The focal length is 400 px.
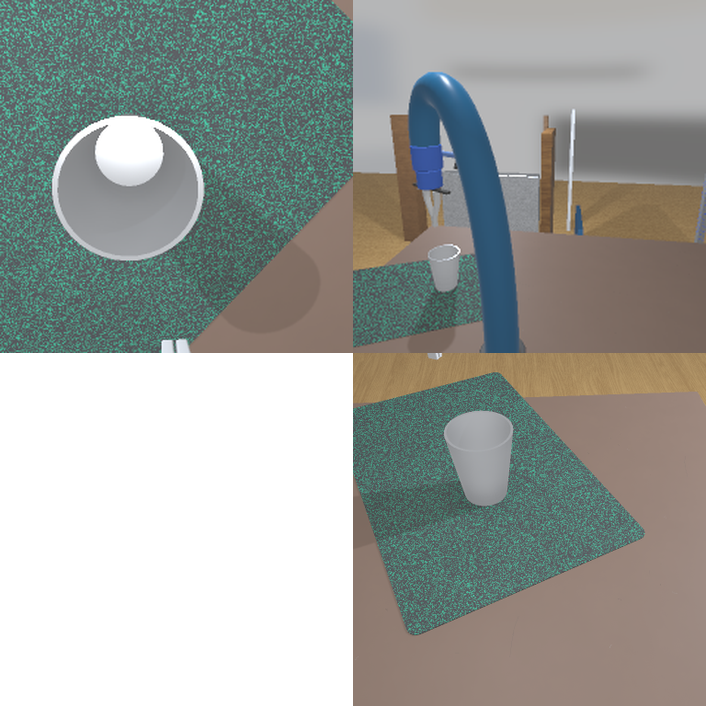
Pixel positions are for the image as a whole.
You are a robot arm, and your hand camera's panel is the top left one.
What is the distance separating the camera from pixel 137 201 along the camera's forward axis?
291 millimetres

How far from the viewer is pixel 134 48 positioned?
0.962 feet

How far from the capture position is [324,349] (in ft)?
1.27

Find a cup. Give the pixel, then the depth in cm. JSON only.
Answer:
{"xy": [128, 188], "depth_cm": 31.2}

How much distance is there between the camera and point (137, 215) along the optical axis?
27.2 centimetres

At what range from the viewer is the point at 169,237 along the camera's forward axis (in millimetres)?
233
